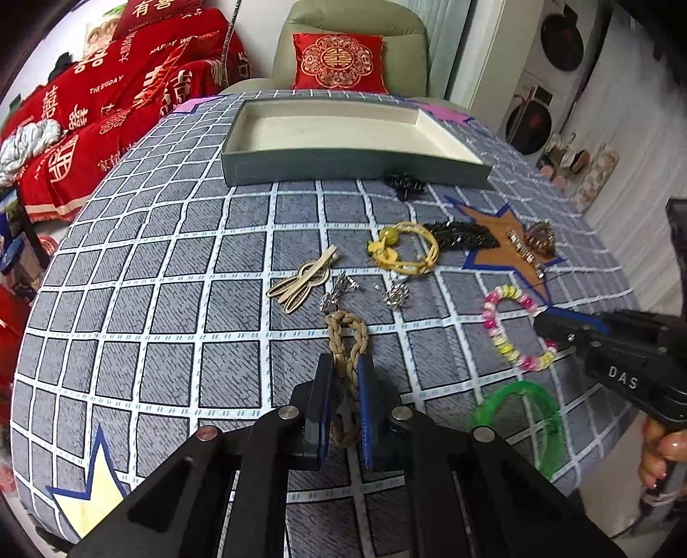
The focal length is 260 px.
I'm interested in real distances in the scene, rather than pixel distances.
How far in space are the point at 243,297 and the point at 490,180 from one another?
0.34 meters

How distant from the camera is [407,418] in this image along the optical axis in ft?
0.23

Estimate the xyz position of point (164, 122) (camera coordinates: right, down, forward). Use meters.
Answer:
(-0.329, -0.309, 0.318)

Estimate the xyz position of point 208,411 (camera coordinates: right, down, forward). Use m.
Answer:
(-0.070, 0.060, 0.111)

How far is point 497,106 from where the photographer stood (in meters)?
0.99

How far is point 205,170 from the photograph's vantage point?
0.752ft

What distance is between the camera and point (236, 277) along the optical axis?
159 mm

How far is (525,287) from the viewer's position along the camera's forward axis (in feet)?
0.63

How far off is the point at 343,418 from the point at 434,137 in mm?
401

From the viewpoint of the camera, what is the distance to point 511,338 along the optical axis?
0.16m

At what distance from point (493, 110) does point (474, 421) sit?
5.150 feet

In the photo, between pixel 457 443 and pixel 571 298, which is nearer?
pixel 457 443

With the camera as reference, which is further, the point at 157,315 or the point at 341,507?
the point at 157,315

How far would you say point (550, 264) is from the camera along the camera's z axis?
8.68 inches

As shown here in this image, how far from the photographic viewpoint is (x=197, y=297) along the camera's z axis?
14.7 cm

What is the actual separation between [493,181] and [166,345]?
0.41 m

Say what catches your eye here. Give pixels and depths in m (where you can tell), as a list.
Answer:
- small silver charms (339, 292): 0.164 m
- empty tray (344, 165): 0.225 m
- desk (163, 301): 0.141 m
- braided band (349, 339)
- beige clip (303, 281): 0.161 m

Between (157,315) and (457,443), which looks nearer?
(457,443)
